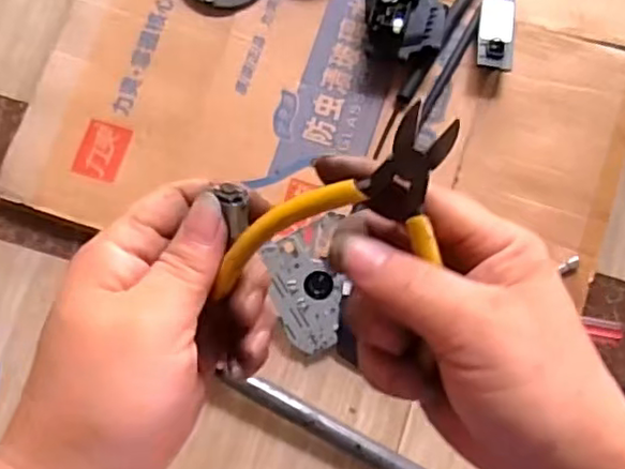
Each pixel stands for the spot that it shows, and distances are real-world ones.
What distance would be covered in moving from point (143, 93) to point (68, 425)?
23.21 inches

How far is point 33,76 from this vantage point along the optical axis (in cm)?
80.8

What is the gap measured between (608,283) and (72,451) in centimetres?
62.9

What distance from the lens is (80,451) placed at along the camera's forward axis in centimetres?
23.7

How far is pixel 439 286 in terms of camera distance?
0.743 ft

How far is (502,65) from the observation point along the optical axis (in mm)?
712

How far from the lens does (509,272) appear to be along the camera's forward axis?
237mm

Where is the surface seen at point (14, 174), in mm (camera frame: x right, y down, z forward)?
(-309, -63, 752)

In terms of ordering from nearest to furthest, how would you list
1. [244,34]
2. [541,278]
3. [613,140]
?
[541,278]
[613,140]
[244,34]

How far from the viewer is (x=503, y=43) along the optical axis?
2.314ft

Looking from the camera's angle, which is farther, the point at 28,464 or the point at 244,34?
the point at 244,34

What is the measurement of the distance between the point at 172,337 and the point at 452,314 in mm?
100

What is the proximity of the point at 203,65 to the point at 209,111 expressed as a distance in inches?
2.09

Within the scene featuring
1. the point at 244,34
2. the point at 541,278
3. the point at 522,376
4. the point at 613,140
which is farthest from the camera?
the point at 244,34

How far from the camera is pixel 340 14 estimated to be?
30.34 inches

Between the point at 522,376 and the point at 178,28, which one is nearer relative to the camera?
the point at 522,376

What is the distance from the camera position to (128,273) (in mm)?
260

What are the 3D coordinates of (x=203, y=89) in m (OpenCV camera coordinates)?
(-0.118, -0.160, 0.766)

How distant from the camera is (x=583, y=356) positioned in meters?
0.227

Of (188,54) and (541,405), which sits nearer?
(541,405)

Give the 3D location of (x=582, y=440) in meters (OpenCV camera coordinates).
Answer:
(0.090, 0.069, 0.216)

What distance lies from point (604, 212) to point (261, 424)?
0.430 meters

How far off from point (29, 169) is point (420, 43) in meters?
0.433
